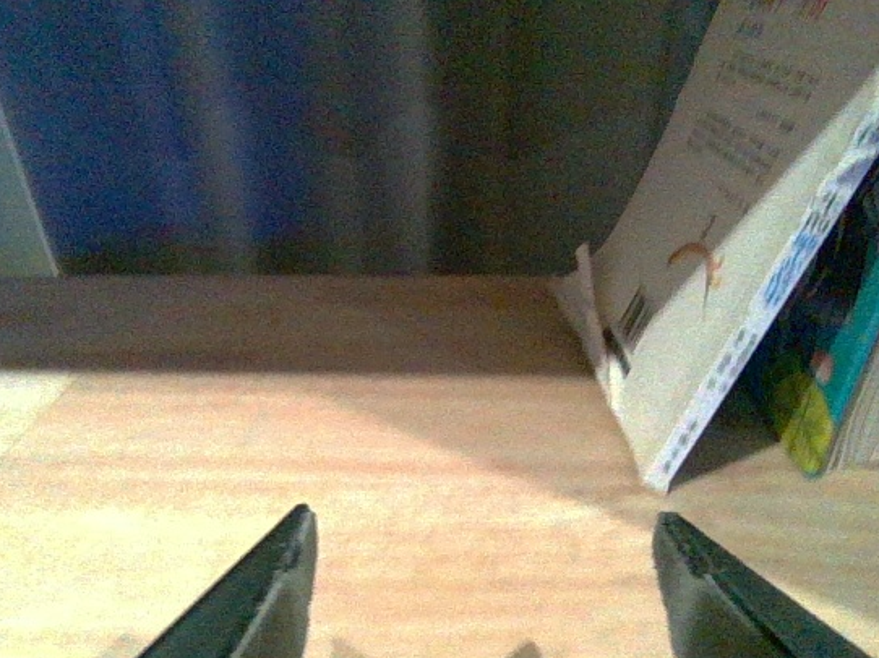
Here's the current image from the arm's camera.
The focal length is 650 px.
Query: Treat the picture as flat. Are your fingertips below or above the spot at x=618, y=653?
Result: above
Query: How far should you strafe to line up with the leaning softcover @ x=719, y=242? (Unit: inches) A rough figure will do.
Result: 4 in right
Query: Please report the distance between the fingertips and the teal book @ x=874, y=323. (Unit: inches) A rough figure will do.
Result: 7 in
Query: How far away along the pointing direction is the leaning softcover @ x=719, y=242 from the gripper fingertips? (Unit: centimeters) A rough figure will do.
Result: 14 cm
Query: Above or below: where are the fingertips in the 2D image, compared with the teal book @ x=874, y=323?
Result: below
